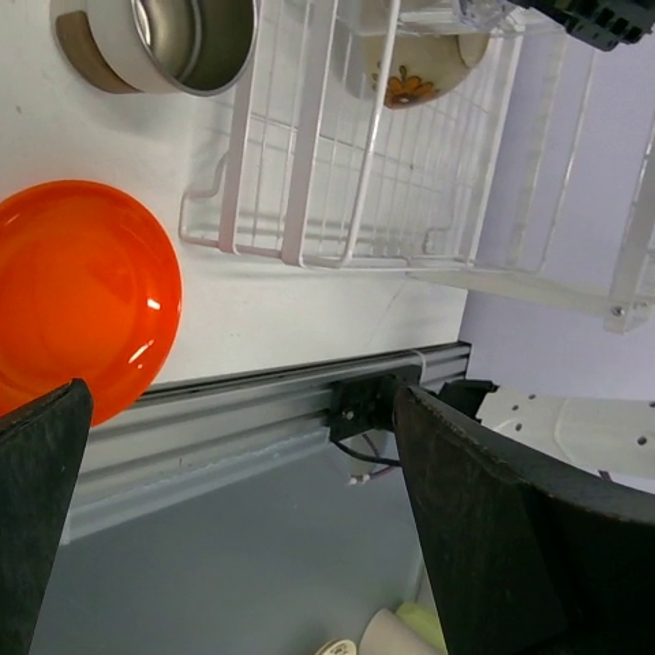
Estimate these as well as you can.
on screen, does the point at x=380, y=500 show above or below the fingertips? Below.
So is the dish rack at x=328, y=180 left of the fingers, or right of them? Right.
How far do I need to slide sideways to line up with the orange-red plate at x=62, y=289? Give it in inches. Left by 4.4 inches.
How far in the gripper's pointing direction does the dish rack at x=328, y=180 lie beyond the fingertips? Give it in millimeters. About 331 millimeters.
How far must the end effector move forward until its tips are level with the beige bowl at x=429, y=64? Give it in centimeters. About 32.4 centimeters.
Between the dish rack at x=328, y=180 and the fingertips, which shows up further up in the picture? The dish rack at x=328, y=180.
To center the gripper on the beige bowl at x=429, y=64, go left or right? Right.
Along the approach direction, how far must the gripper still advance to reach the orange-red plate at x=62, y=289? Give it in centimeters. About 13.4 centimeters.
